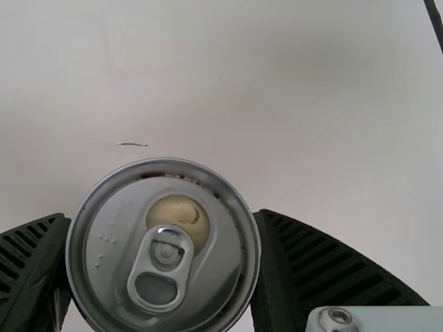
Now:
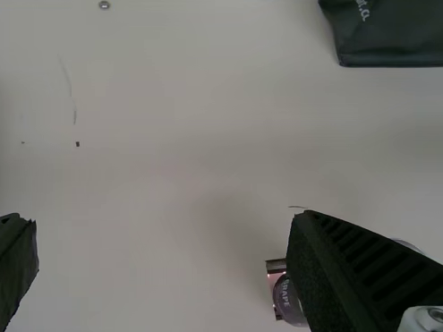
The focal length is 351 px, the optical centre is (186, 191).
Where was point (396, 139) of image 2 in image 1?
[276, 55]
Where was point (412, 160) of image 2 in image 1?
[292, 82]
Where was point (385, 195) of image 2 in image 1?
[253, 126]
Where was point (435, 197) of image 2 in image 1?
[316, 128]
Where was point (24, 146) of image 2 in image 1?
out of view
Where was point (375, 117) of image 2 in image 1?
[251, 26]
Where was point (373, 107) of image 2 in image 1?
[250, 13]
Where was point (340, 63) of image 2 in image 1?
out of view
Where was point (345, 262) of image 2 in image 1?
on the gripper
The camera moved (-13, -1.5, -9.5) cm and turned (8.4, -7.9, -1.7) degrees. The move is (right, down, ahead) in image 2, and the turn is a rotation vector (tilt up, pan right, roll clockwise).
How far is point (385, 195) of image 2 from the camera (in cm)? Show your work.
In image 1: (253, 126)
Lens distortion: small
Corrected for the turn = (253, 126) rotated by (-8.4, 7.9, 1.7) degrees = (305, 180)
Shift in x = 305 - 385 = -80 px
Pixels from centre = 305 - 186 = 119 px
Depth = (focal length · move right - pixels from centre · move ahead) / shift = (351 · (-13) - 119 · (-9.5)) / (-80) = (-4563 - (-1130.5)) / (-80) = -3432.5 / (-80) = 42.9 cm
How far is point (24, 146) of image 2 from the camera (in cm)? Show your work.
In image 1: out of view, so can't triangulate
Depth by eye ≈ 37.5 cm
